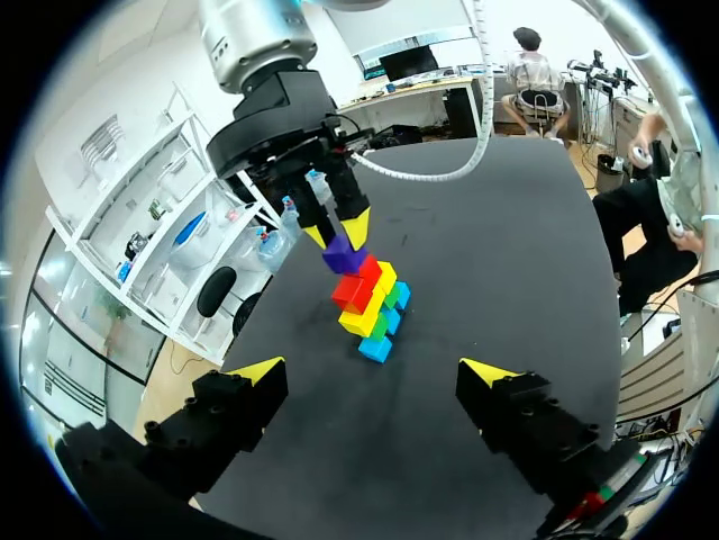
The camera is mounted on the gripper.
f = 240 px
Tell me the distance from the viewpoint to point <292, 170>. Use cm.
18.8 cm
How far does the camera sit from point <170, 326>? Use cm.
103.2 cm
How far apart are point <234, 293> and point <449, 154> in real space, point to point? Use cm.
162.6 cm
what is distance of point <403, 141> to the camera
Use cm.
234.8 cm
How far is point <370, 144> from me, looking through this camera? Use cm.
253.4 cm
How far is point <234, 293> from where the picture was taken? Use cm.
154.0 cm
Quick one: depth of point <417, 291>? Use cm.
36.1 cm
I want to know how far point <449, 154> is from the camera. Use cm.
58.9 cm
